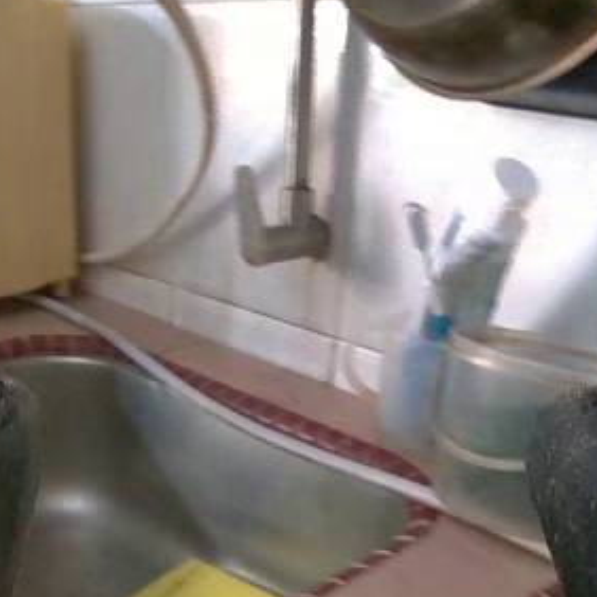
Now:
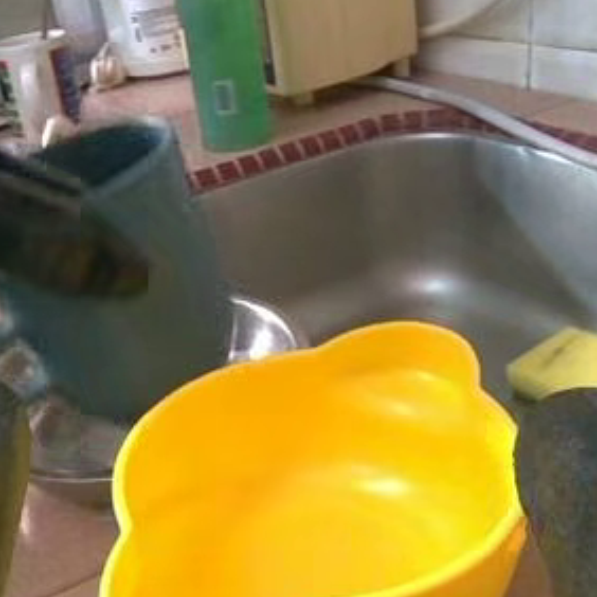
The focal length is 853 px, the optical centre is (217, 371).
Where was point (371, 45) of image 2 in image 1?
[29, 266]
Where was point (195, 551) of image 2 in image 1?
out of view
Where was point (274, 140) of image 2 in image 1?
out of view
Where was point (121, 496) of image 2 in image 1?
out of view
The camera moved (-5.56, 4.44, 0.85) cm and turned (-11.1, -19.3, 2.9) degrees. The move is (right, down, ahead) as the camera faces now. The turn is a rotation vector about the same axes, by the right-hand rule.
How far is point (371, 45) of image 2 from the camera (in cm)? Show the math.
In image 1: (29, 266)
Lens distortion: small
With the camera's turn undone = (29, 266) rotated by (11.1, 19.3, -2.9) degrees = (309, 97)
Disparity in x = 309 - 371 = -62 px
Pixels from centre = 309 - 217 = 92 px
Depth = (focal length * move right - pixels from centre * move ahead) / disparity = (853 * (-5.56) - 92 * 0.85) / (-62) = (-4742.68 - 78.2) / (-62) = -4820.88 / (-62) = 77.8 cm
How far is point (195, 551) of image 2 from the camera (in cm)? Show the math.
In image 1: out of view, so can't triangulate
Estimated depth: about 24.5 cm
